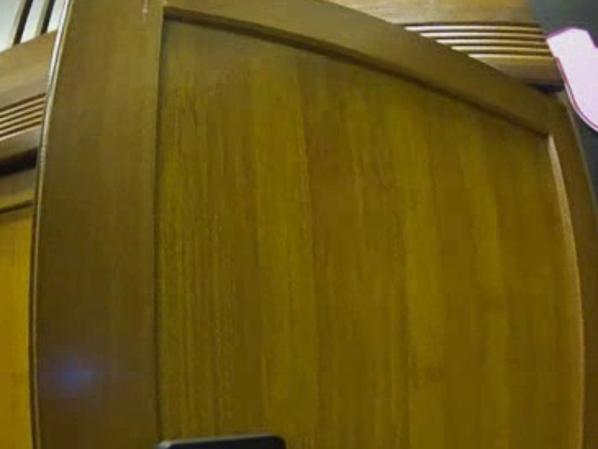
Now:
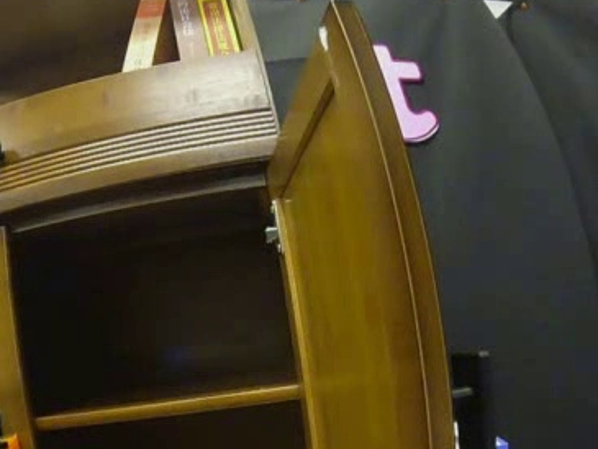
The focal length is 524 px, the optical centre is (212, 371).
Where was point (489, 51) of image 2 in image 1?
out of view
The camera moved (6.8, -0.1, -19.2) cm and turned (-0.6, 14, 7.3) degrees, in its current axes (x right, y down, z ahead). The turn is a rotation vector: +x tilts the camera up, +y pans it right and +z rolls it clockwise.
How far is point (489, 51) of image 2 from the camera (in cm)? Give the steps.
Same point in image 1: out of view, so can't triangulate
Estimated depth ≈ 85.8 cm
